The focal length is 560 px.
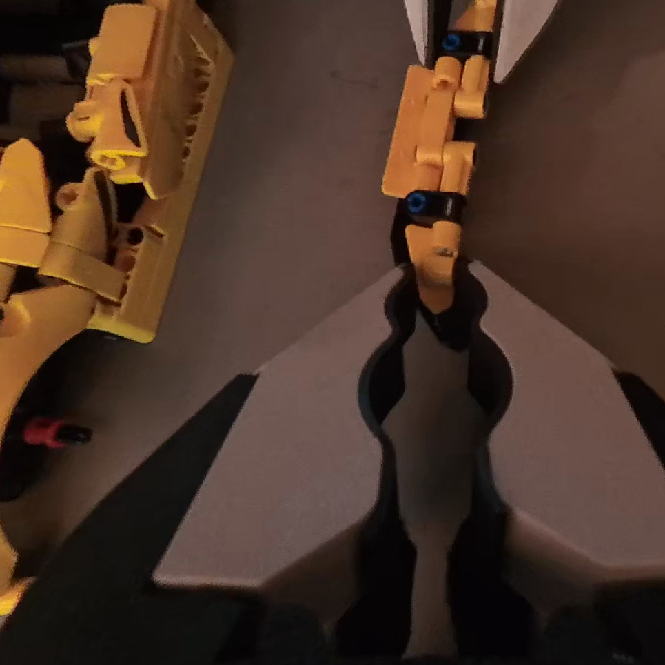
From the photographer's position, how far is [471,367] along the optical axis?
0.379 ft

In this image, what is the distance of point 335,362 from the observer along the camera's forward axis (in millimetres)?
99

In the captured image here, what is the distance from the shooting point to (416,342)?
153 millimetres

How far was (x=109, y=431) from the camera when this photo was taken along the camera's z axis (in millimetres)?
178

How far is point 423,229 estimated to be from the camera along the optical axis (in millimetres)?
139

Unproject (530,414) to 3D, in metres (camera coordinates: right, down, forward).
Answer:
(0.032, 0.013, 0.082)

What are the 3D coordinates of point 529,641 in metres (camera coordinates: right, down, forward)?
(0.048, 0.073, 0.125)

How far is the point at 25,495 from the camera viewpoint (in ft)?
0.597

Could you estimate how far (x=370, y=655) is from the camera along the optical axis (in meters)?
0.138

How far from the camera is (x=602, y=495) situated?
2.69 inches

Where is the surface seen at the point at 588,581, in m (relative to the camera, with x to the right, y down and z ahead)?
(0.030, 0.029, 0.060)

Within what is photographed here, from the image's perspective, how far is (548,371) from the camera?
90 millimetres
